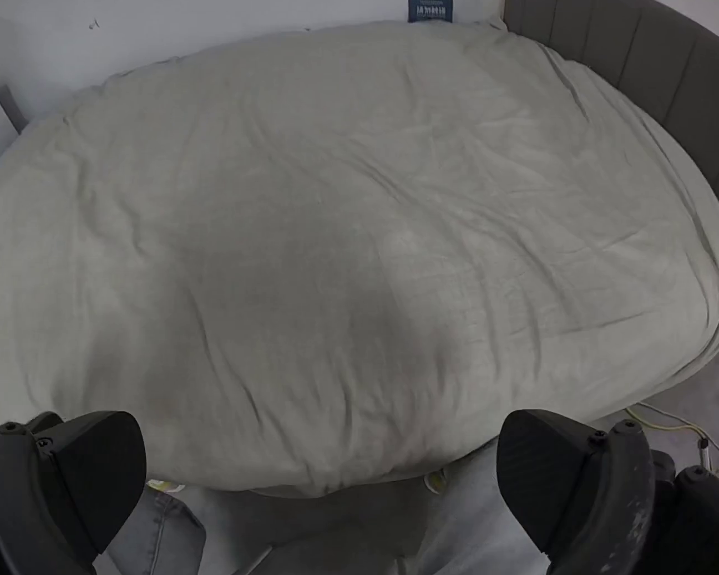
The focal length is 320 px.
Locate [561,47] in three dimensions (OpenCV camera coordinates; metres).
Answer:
(0.593, -0.639, 0.588)

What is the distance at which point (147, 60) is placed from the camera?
0.801m

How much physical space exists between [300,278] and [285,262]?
0.082ft

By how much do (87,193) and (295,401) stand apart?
47.5 cm

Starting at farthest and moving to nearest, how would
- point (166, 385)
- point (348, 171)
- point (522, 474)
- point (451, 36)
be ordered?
point (451, 36) > point (348, 171) > point (166, 385) > point (522, 474)

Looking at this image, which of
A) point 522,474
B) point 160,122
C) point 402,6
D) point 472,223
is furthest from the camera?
point 402,6

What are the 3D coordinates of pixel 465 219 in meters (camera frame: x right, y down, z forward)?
(0.116, -0.072, 0.327)

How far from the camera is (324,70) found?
21.55 inches

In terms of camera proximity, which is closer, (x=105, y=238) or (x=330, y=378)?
(x=330, y=378)

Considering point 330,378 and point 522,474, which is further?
point 330,378

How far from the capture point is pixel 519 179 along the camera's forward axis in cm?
36.2

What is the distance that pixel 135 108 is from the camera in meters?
0.535

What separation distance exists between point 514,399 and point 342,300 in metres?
0.178

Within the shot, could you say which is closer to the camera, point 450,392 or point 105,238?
point 450,392

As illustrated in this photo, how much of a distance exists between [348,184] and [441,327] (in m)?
0.198

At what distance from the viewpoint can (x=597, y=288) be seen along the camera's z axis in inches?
11.15

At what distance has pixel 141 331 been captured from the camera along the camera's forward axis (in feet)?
0.863

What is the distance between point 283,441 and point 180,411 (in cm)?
9.5

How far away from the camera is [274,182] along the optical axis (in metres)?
0.363

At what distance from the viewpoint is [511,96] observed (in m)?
0.476

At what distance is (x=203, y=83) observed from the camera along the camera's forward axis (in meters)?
0.569

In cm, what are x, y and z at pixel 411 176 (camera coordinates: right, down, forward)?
(6.6, -13.4, 36.3)

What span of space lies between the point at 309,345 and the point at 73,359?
10.57 inches
